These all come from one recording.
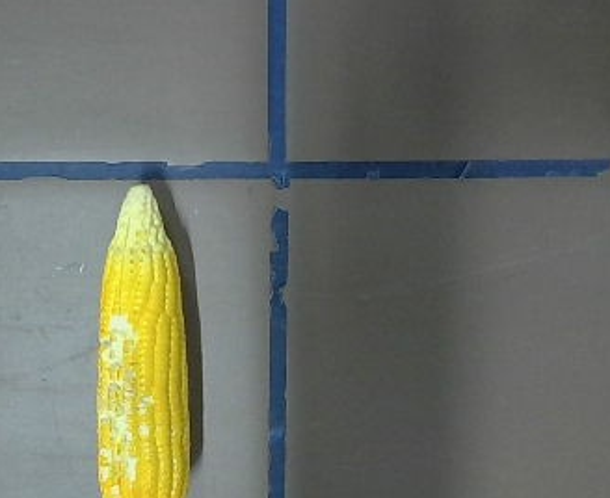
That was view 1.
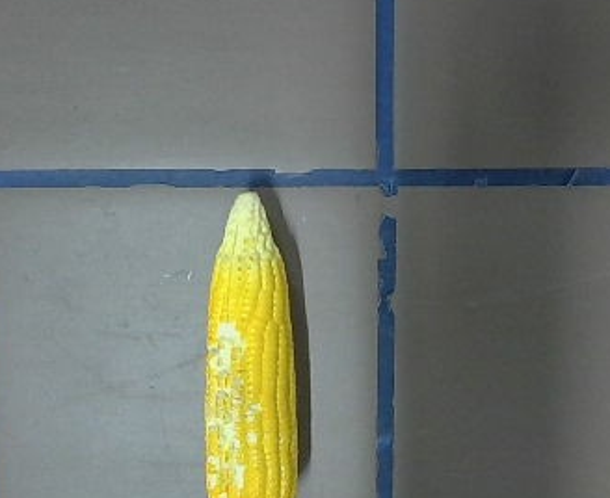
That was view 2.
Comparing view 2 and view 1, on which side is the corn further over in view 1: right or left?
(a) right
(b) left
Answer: (b)
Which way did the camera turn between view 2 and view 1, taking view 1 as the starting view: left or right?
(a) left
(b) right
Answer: (a)
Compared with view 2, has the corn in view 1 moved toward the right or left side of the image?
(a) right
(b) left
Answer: (b)
